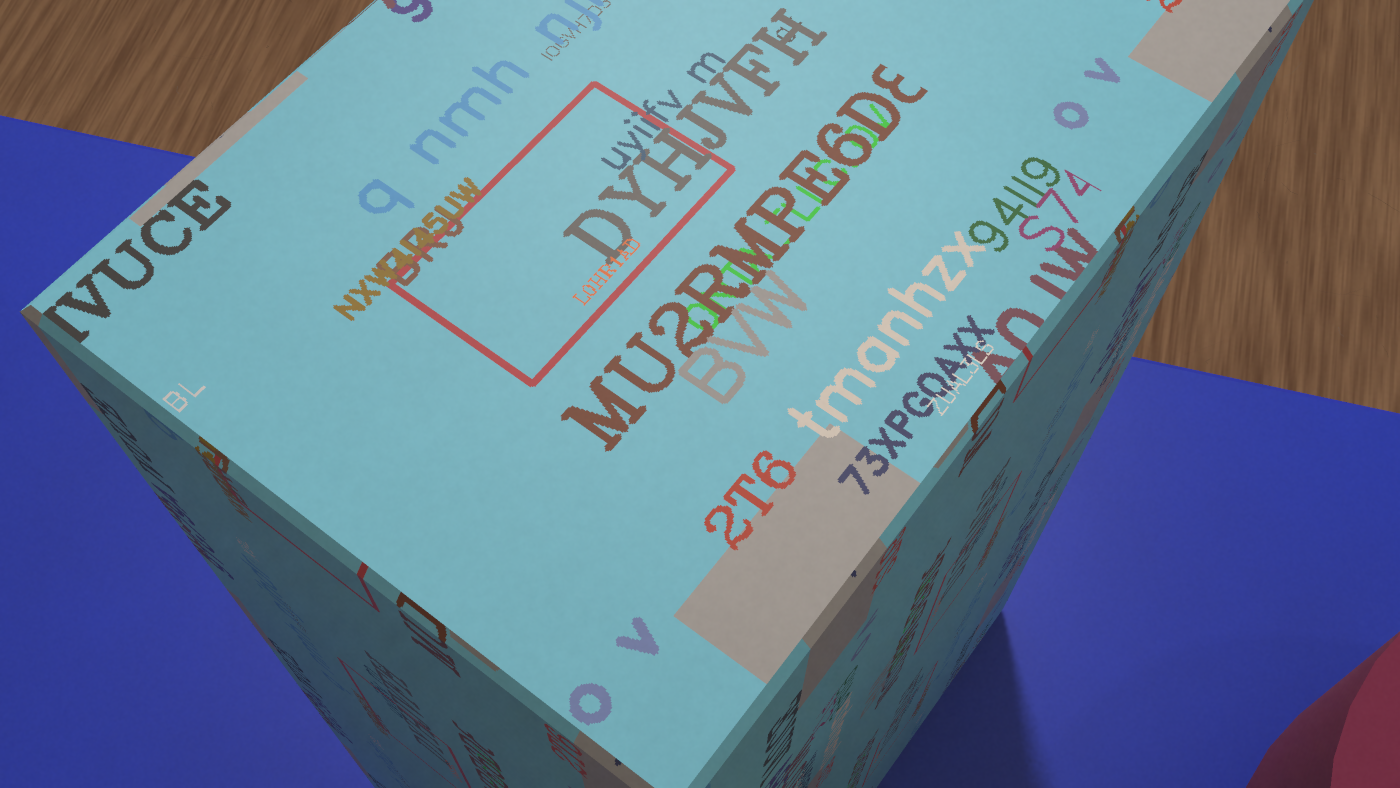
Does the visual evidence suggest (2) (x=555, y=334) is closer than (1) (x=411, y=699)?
Yes

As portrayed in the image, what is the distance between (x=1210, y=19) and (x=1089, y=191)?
0.022 meters

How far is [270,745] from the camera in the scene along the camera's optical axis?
0.270 meters

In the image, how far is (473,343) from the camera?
0.116m

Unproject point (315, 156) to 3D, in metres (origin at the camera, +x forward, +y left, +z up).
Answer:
(0.124, 0.031, 0.019)

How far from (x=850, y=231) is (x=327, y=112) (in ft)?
0.145

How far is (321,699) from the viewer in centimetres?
19.5

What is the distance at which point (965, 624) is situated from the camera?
0.727 feet

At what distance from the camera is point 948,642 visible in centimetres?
21.3

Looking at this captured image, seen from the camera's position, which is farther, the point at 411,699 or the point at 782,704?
the point at 411,699

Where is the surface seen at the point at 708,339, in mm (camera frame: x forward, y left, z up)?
(116, -1, 4)

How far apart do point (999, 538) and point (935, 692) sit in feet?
0.244

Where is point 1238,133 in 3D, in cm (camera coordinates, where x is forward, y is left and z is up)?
(15.2, -5.3, 2.6)

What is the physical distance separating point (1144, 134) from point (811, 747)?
6.2 cm

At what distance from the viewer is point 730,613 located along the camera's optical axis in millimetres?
106

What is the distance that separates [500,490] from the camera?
110mm

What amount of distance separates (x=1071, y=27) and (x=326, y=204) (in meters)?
0.064

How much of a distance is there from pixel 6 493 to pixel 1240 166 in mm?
1084

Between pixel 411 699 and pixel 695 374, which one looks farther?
pixel 411 699

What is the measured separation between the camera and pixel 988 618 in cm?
26.1

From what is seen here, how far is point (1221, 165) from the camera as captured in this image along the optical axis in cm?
15.6
